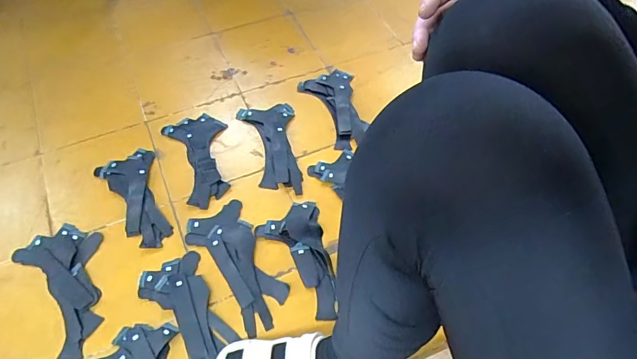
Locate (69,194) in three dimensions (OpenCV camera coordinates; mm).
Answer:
(-438, 27, 732)

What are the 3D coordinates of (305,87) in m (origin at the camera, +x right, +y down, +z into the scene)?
(-0.029, -0.196, 0.889)

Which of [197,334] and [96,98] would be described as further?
[96,98]

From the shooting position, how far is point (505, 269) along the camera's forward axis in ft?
0.845

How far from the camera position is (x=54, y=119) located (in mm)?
829

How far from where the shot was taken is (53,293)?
644mm

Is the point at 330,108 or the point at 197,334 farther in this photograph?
the point at 330,108

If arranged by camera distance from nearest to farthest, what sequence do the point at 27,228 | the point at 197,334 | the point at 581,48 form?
the point at 581,48 → the point at 197,334 → the point at 27,228

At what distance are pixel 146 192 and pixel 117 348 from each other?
0.261 m

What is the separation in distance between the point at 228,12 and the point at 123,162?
0.623m

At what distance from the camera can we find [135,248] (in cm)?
69.0

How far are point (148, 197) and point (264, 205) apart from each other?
206mm

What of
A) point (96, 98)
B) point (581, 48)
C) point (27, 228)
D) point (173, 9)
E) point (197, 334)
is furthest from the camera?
point (173, 9)

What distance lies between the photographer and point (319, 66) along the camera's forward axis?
0.921 metres

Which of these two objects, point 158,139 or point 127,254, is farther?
point 158,139

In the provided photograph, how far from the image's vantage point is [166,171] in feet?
2.508

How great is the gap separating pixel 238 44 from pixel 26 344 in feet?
2.198

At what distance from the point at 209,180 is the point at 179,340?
0.271 m

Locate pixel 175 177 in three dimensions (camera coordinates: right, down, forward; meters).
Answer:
(-0.260, -0.003, 0.757)

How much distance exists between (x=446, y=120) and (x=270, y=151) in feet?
1.878

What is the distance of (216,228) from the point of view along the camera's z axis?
716 millimetres

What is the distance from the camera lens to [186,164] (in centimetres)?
76.6

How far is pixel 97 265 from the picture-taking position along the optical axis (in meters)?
0.674
